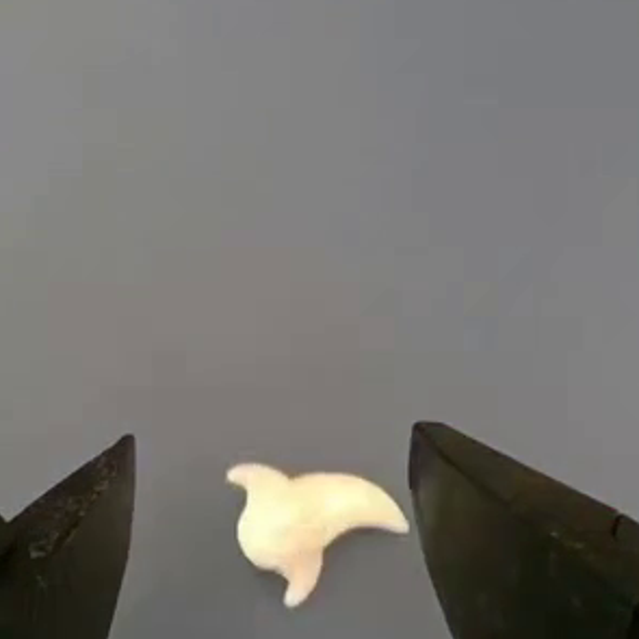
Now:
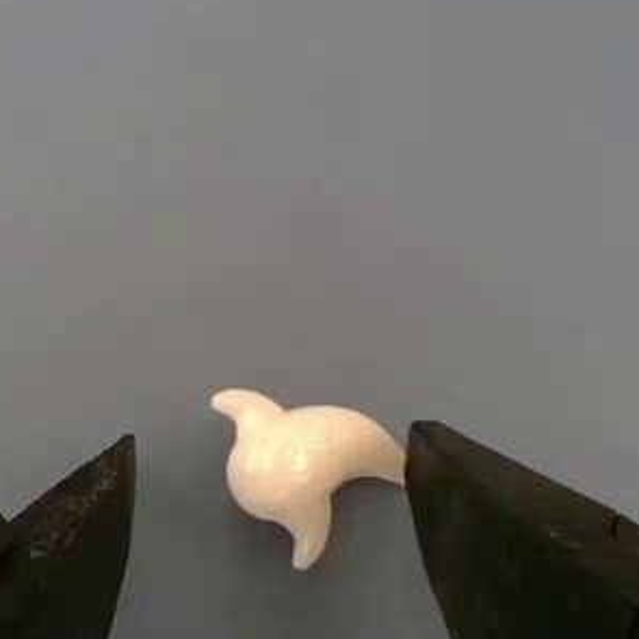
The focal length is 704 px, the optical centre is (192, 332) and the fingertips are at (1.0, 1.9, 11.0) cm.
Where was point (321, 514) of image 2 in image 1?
[316, 558]
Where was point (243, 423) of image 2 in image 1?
[254, 490]
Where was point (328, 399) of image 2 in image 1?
[327, 462]
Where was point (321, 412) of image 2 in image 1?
[323, 477]
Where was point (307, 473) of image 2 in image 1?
[307, 524]
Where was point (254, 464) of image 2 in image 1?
[261, 521]
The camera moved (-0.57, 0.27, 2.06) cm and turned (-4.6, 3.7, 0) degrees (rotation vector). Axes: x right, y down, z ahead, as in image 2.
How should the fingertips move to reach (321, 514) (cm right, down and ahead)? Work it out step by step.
In image 1: (316, 558)
Lens distortion: small
Without the rotation = (316, 558) rotated by (4.6, -3.7, 0) degrees = (267, 495)
Disparity in x = 267 - 321 = -54 px
Pixels from centre = 267 - 192 = 75 px
Depth = (focal length * move right - pixels from centre * move ahead) / disparity = (704 * (-0.57) - 75 * 2.06) / (-54) = (-401.28 - 154.5) / (-54) = -555.78 / (-54) = 10.3 cm
Right of the camera = (x - centre x) * depth / focal length = (321 - 192) * 10.3 / 704 = 1.9 cm
Down from the camera = (y - centre y) * depth / focal length = (514 - 332) * 10.3 / 704 = 2.7 cm
From the fingertips = (right, down, depth) - fingertips = (1.9, 2.7, 10.3) - (1.0, 1.9, 11.0) = (0.9, 0.8, -0.7) cm
Between the fingers? yes
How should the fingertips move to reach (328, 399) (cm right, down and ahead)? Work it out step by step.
In image 1: (327, 462)
Lens distortion: small
Without the rotation = (327, 462) rotated by (4.6, -3.7, 0) degrees = (279, 403)
Disparity in x = 279 - 328 = -49 px
Pixels from centre = 279 - 192 = 87 px
Depth = (focal length * move right - pixels from centre * move ahead) / disparity = (704 * (-0.57) - 87 * 2.06) / (-49) = (-401.28 - 179.22) / (-49) = -580.5 / (-49) = 11.8 cm
Right of the camera = (x - centre x) * depth / focal length = (328 - 192) * 11.8 / 704 = 2.3 cm
Down from the camera = (y - centre y) * depth / focal length = (399 - 332) * 11.8 / 704 = 1.1 cm
From the fingertips = (right, down, depth) - fingertips = (2.3, 1.1, 11.8) - (1.0, 1.9, 11.0) = (1.3, -0.8, 0.8) cm
Between the fingers? maybe
